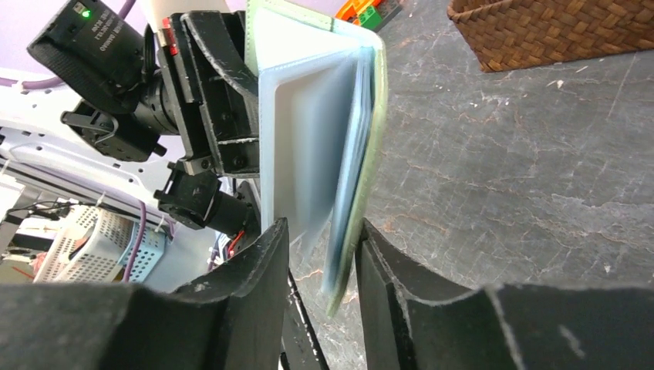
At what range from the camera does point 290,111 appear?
0.119 meters

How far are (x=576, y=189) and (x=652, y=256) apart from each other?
5.9 cm

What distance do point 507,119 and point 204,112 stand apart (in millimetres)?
259

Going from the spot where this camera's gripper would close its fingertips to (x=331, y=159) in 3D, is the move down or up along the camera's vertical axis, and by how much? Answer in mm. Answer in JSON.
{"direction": "up", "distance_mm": 27}

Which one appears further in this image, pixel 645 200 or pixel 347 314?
pixel 347 314

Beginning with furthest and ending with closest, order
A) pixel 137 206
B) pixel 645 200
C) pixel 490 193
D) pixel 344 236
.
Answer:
1. pixel 137 206
2. pixel 490 193
3. pixel 645 200
4. pixel 344 236

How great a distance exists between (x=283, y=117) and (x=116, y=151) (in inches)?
10.38

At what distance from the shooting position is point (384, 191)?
37.5cm

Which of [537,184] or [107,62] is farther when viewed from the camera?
[537,184]

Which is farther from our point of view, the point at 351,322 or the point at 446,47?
the point at 446,47

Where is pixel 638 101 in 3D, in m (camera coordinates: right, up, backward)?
(0.221, 0.060, -0.233)

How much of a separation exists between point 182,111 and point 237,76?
0.154 feet

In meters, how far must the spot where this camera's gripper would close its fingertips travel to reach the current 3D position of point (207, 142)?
0.120

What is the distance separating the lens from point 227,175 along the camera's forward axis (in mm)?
215

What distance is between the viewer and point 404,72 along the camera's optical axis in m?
0.445

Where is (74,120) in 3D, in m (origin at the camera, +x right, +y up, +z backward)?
(-0.226, 0.059, -0.298)

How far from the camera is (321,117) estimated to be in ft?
0.401

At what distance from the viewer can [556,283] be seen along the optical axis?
22.0 centimetres

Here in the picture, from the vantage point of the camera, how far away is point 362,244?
0.114 meters

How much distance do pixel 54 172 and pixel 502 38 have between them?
82.2 centimetres

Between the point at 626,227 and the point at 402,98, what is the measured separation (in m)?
0.273

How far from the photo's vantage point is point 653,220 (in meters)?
0.200

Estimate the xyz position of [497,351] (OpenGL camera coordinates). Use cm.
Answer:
(1.7, -1.7, -3.3)

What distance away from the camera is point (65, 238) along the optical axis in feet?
3.077

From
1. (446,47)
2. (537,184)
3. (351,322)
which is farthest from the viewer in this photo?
(446,47)

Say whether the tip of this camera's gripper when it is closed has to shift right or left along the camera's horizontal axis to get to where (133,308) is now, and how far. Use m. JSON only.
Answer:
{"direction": "left", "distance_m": 0.018}

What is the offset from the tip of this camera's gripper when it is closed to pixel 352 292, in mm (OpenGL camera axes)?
(30, -92, -192)
